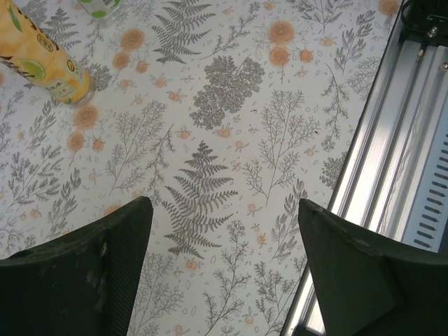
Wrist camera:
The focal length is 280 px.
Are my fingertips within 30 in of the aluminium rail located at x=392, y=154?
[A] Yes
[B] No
A
